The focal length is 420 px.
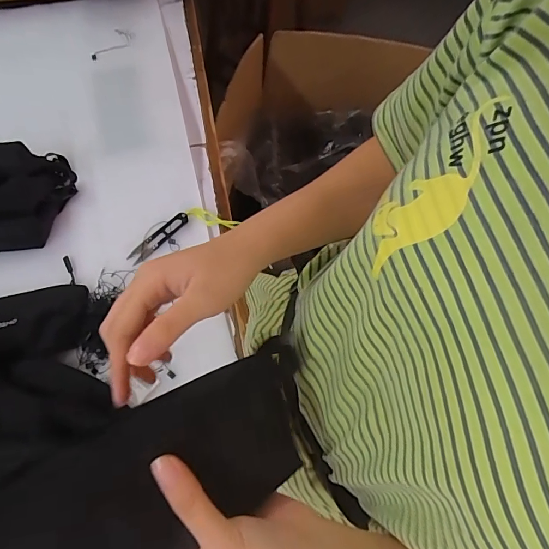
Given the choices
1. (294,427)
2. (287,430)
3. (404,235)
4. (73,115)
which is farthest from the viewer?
(73,115)

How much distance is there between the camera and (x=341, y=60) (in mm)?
1058

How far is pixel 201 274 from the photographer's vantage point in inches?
10.71

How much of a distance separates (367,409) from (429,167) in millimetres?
154

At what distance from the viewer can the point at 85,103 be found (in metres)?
0.655

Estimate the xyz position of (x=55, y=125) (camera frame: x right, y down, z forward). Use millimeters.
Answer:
(-354, -240, 649)

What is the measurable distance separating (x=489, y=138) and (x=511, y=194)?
2.9 centimetres

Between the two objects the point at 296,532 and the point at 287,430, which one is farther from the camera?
the point at 287,430

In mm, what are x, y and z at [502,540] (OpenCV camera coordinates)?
(96, 114, 190)

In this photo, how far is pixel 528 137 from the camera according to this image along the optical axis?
0.652 feet

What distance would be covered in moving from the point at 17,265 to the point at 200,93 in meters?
0.393

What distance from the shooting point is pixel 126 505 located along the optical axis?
1.393 feet

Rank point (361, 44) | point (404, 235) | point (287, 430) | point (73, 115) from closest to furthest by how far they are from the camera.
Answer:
point (404, 235) < point (287, 430) < point (73, 115) < point (361, 44)

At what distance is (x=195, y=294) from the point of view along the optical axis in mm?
264

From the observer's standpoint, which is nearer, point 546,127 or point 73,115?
point 546,127

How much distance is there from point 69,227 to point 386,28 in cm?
169.0

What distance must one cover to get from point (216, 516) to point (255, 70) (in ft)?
3.378

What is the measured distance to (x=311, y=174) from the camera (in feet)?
3.762

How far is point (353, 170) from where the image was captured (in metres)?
0.369

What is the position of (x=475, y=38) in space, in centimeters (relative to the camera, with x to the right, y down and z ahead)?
(11.1, -13.2, 24.9)

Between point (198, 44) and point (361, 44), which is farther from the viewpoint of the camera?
point (361, 44)

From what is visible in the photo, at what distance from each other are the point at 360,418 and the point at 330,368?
3.9 cm

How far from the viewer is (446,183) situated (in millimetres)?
223
